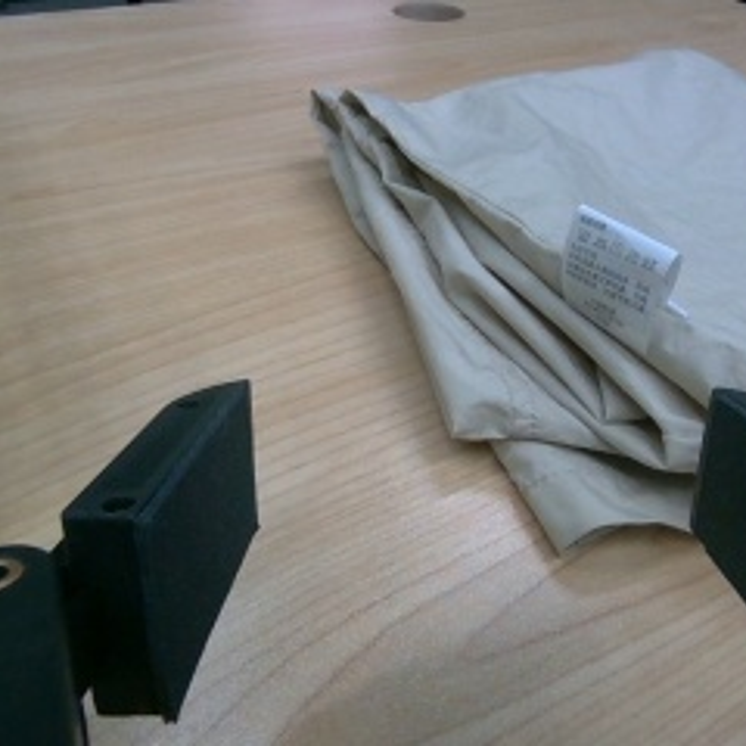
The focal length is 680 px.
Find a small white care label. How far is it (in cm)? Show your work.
Pixel: (620, 268)
Opposite edges: (563, 256), (667, 304)
Span in pixels = √((667 - 563)² + (304 - 256)²) = 115 px
Real span ≈ 2.6 cm
Distance = focal length × real span / span in pixels = 680 × 2.6 / 115 = 15.4 cm
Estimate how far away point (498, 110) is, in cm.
23.3
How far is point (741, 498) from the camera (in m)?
0.081
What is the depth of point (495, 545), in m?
0.144
